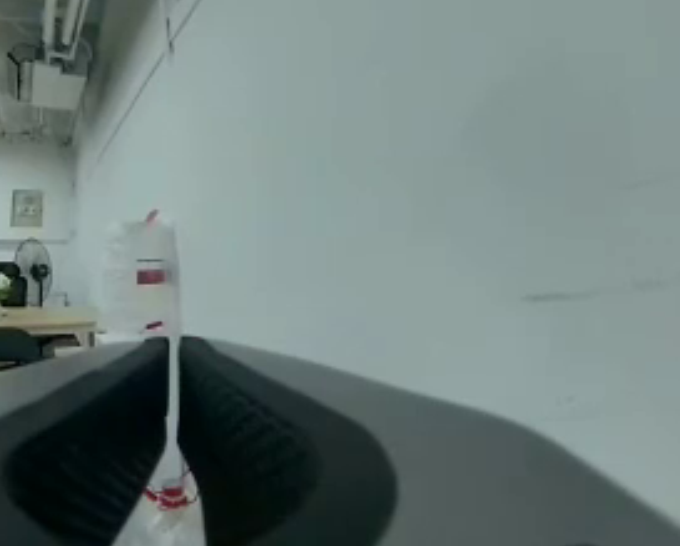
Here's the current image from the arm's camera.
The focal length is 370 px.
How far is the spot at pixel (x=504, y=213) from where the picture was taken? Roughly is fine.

57cm, roughly.

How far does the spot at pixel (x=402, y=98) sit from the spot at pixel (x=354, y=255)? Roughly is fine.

Looks like 31cm.

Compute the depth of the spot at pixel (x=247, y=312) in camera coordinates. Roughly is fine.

It's roughly 108cm from the lens.

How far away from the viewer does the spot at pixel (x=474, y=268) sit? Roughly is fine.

It's about 61cm away.

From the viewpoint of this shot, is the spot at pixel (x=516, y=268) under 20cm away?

No.

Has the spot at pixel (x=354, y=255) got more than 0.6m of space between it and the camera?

Yes.

